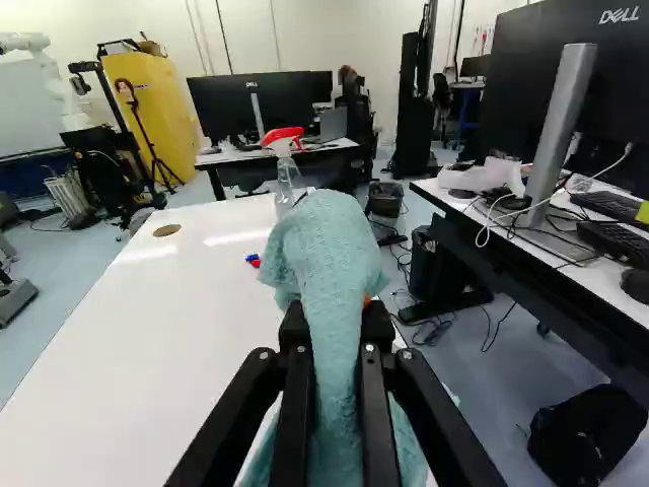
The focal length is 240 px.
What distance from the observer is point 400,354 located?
12.8 centimetres

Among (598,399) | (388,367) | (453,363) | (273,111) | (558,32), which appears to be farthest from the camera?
(273,111)

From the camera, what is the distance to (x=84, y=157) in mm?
2351

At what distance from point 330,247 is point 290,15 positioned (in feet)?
17.607

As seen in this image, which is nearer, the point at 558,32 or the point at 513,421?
the point at 558,32

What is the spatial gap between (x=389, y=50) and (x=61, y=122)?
491.1 cm

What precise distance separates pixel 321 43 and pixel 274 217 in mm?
4854

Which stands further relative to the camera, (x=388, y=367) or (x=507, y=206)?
(x=507, y=206)

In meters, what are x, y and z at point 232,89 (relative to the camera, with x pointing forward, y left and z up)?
(1.520, 0.645, 1.037)

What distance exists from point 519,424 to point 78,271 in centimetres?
304.5

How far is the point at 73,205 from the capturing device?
2.671 meters

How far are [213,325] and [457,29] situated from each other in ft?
20.247

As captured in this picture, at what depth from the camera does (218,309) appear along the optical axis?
1.488 feet

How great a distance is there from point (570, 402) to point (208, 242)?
1280 mm

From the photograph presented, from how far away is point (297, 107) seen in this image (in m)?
1.745

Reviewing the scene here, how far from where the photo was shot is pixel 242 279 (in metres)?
0.523

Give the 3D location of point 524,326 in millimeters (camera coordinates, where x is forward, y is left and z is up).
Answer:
(1301, -1029, -392)

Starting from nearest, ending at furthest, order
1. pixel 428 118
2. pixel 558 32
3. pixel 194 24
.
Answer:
pixel 558 32 < pixel 428 118 < pixel 194 24

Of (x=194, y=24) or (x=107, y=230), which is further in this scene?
(x=194, y=24)

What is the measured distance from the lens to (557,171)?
52.0 cm

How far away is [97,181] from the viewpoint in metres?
2.550

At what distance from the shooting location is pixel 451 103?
444.3cm

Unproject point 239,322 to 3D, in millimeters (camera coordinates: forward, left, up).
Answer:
(427, 167, -121)
